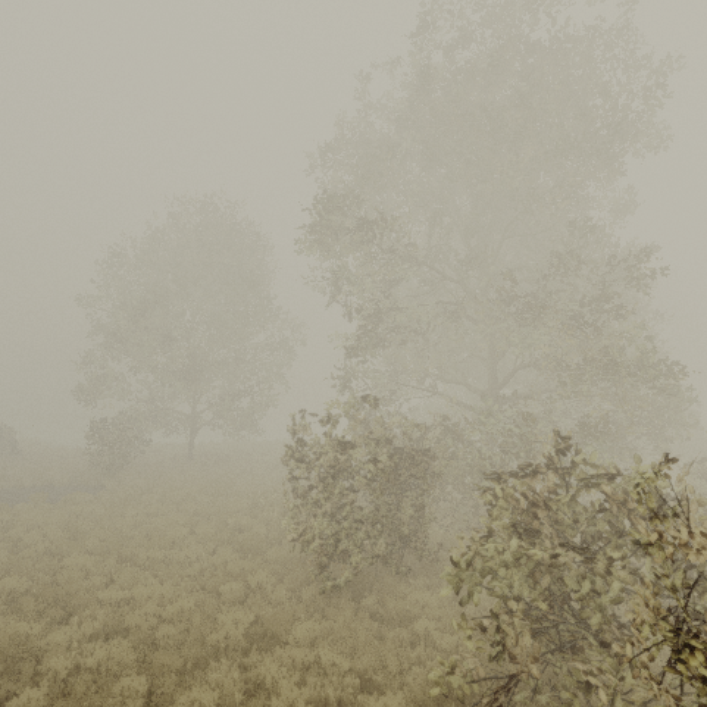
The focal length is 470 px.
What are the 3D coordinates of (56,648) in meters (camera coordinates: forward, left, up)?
(7.61, 4.94, -4.90)

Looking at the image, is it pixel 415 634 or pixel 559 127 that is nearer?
pixel 415 634

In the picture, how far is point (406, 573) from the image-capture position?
34.9 feet

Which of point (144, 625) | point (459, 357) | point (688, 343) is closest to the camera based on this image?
point (144, 625)

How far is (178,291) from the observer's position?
24379 millimetres

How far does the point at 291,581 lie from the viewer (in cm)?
1105

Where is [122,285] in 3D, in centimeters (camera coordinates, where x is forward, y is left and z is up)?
(2479, 1260, 368)

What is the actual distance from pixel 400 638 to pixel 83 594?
629 centimetres

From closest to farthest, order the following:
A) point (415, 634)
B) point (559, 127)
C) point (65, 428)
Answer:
point (415, 634) < point (559, 127) < point (65, 428)

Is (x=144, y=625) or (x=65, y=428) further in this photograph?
(x=65, y=428)

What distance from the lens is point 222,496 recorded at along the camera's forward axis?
60.5 feet

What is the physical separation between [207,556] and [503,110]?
606 inches

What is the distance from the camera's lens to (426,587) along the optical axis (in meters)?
10.8

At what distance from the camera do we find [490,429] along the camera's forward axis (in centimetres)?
1389

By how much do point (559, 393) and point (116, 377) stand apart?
855 inches

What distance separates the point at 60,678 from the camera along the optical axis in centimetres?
684

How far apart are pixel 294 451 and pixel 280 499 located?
622 cm

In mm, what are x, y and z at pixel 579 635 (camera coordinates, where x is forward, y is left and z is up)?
(6147, -2808, -3525)

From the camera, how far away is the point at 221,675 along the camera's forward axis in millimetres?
7051

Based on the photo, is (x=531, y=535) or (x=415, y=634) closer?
(x=531, y=535)

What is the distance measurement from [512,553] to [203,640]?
5.32m

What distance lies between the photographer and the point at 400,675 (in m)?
7.19

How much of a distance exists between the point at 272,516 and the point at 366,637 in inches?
307
